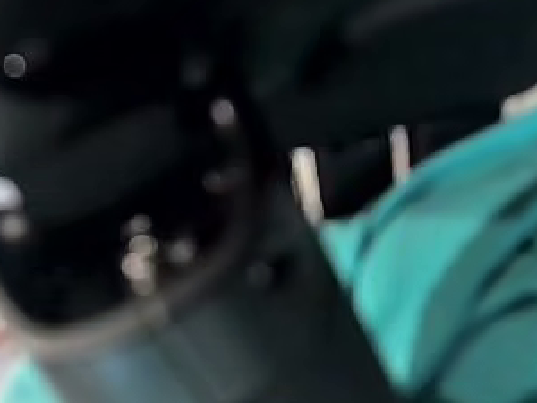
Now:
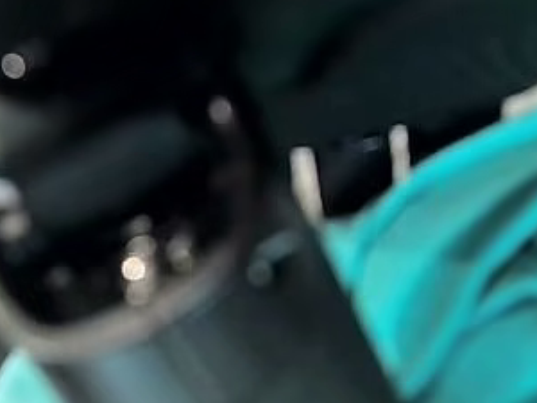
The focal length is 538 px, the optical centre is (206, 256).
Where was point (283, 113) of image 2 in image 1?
on the gripper
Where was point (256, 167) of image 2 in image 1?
on the gripper
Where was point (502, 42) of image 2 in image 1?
on the gripper
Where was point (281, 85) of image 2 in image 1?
on the gripper
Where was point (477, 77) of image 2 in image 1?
on the gripper
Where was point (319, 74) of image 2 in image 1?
on the gripper
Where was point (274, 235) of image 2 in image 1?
on the gripper
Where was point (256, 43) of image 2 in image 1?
on the gripper
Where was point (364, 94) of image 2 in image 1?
on the gripper
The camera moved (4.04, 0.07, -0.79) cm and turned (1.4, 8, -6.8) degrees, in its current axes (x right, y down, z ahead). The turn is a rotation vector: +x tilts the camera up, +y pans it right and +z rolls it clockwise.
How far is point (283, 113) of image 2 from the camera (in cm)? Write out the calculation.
Match in image 1: it moves with the camera, so can't triangulate
Depth ≈ 7.2 cm
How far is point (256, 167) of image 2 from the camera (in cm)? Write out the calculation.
Match in image 1: it moves with the camera, so can't triangulate
Depth ≈ 6.0 cm
